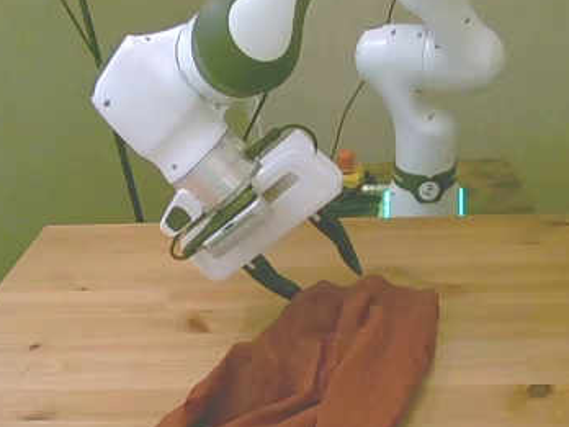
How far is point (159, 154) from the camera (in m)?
0.65
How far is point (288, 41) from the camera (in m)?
0.59
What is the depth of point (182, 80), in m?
0.65
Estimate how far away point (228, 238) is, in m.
0.72
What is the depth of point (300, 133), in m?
0.66
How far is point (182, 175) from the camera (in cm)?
67.0
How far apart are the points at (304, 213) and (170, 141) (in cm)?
15.8
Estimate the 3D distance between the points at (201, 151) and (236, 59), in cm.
10.8
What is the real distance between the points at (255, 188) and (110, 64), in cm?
18.4
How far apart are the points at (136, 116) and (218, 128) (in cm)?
8.1
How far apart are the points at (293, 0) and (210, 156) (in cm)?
16.8
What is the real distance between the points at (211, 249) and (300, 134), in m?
0.17
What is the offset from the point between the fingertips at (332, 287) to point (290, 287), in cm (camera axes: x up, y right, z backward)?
0.0, -5.1, -0.3
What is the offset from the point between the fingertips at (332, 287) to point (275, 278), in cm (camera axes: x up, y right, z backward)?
1.0, -6.7, 1.4
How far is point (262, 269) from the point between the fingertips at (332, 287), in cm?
8.7
